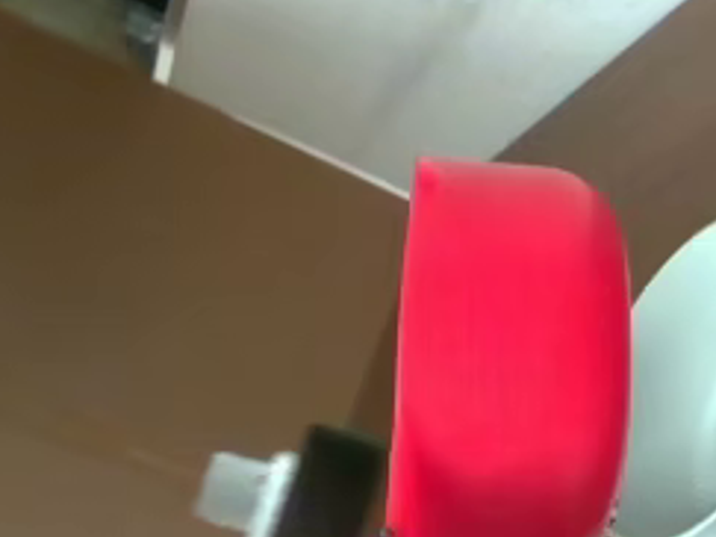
The camera sees the spot at (257, 240) at a depth of 113.2 cm.
As the crow flies, the spot at (511, 467) to the spot at (257, 240) is 104.2 cm.
Along the camera's viewing axis, the spot at (257, 4) is 92.7 cm out.
Weighing the spot at (696, 328) against the spot at (60, 390) for camera distance, the nearer is the spot at (696, 328).
The spot at (358, 320) sits 113.4 cm from the camera.
From the spot at (257, 4) to the spot at (95, 423) it is 47.1 cm.
The spot at (511, 467) appears at a camera distance of 10.0 cm.
